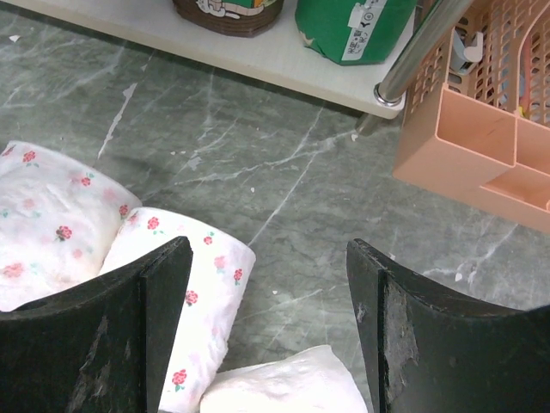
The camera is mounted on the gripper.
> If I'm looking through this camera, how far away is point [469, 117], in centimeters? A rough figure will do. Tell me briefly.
About 35 centimeters.
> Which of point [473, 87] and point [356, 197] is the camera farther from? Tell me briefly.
That would be point [473, 87].
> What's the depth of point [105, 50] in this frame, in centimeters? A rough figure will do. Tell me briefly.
Roughly 39 centimeters.
